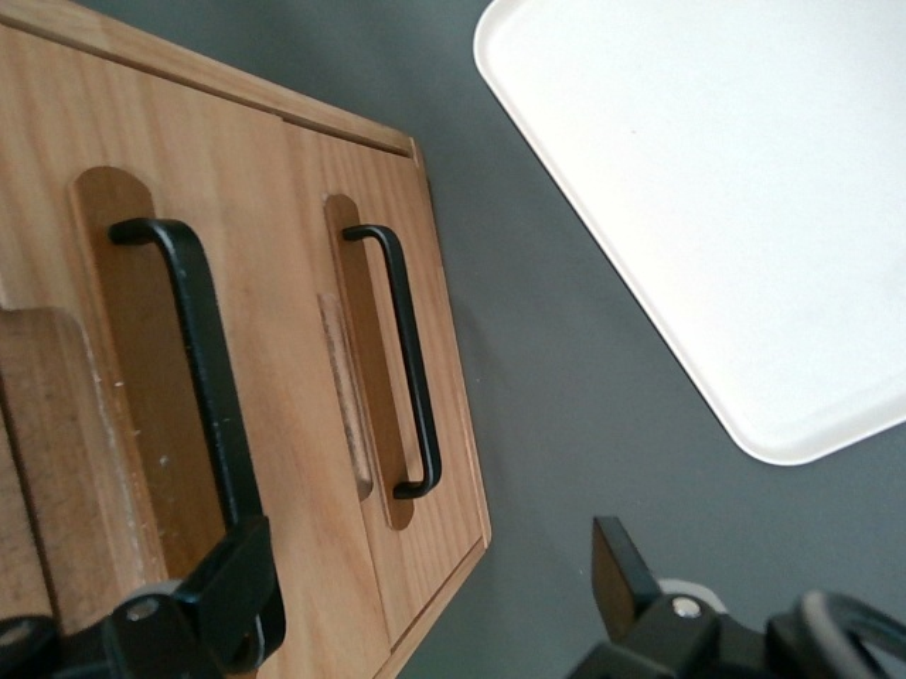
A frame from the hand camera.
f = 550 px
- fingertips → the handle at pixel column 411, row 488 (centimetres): 18.8
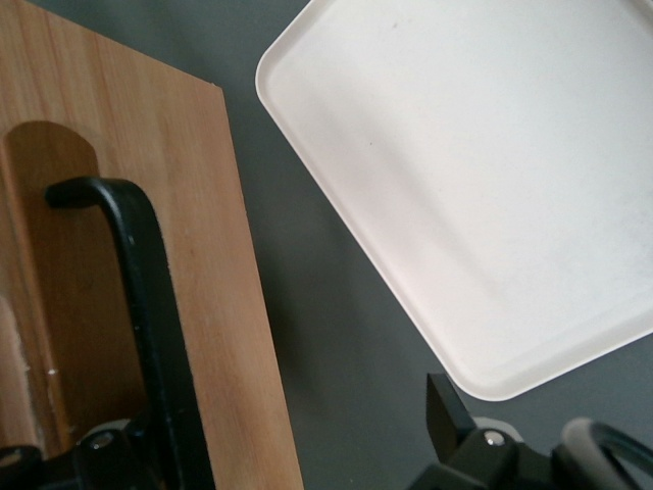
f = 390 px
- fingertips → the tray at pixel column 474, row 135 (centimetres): 25.7
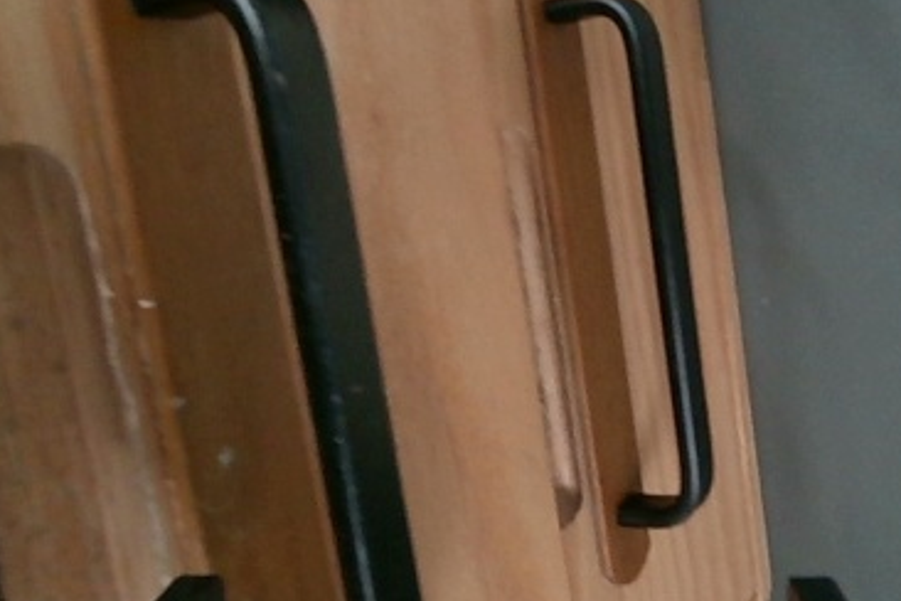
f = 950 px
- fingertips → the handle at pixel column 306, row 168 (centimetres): 7.6
